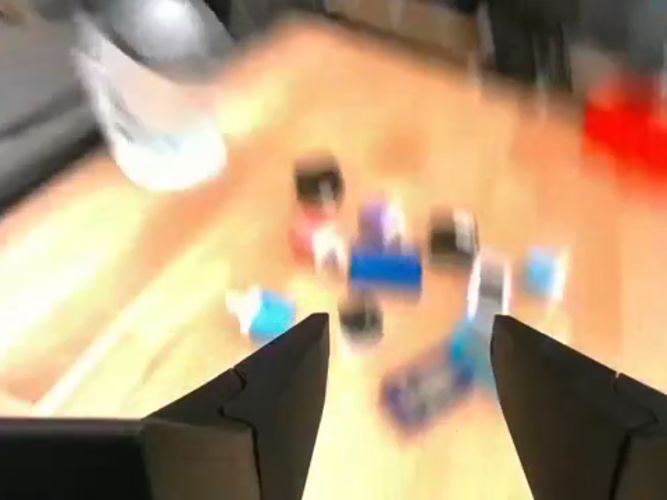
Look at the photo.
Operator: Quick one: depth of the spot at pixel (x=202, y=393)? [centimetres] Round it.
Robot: approx. 7 centimetres
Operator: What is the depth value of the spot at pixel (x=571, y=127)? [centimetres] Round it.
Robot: approx. 64 centimetres
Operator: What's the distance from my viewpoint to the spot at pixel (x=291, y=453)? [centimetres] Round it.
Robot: approx. 7 centimetres
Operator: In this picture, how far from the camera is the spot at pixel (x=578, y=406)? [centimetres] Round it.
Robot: approx. 7 centimetres
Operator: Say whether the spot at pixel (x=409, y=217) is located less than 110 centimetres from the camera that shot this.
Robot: yes
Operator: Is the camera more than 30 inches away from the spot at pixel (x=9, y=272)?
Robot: no
